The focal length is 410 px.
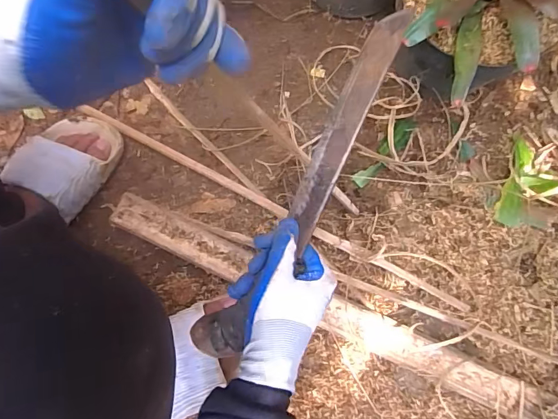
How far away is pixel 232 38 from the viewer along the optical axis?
0.252 meters

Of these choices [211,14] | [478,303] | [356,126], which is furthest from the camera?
[478,303]

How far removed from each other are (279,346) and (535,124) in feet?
1.832

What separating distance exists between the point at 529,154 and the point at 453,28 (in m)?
0.254

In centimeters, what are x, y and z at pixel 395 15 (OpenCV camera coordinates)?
(11.4, -19.0, 40.6)

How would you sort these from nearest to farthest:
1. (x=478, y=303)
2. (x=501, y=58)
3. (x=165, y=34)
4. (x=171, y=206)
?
(x=165, y=34), (x=501, y=58), (x=478, y=303), (x=171, y=206)

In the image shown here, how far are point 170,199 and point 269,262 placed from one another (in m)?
0.296

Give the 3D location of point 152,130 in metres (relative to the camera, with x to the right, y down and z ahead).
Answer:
(-0.198, -0.124, 0.649)

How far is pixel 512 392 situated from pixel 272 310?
1.240ft

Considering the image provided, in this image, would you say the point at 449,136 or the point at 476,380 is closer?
the point at 476,380

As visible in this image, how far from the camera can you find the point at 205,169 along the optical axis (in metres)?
0.625

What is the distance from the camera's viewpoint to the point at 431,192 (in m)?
0.619

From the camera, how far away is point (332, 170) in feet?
1.350

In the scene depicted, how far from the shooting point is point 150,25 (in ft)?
0.631

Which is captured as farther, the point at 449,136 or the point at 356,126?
the point at 449,136

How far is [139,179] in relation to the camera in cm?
63.7

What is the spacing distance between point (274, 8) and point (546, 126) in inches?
18.76

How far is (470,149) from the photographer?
635 millimetres

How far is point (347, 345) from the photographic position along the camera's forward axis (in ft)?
1.822

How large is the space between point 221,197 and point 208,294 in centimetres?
14.5

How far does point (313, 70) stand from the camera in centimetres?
67.1

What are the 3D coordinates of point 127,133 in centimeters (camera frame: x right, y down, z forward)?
(-23.3, -11.7, 63.9)
